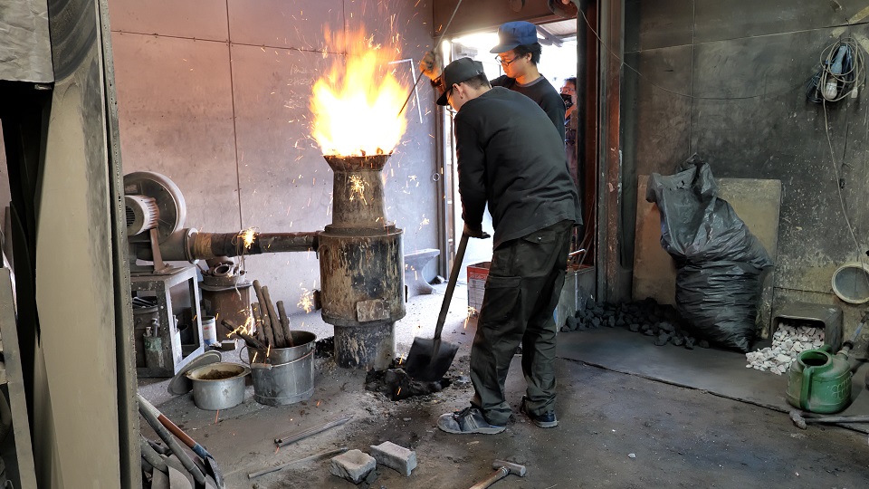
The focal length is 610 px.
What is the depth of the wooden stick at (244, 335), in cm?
394.5
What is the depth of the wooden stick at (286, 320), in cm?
407.8
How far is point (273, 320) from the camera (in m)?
4.008
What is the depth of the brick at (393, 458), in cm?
307.6
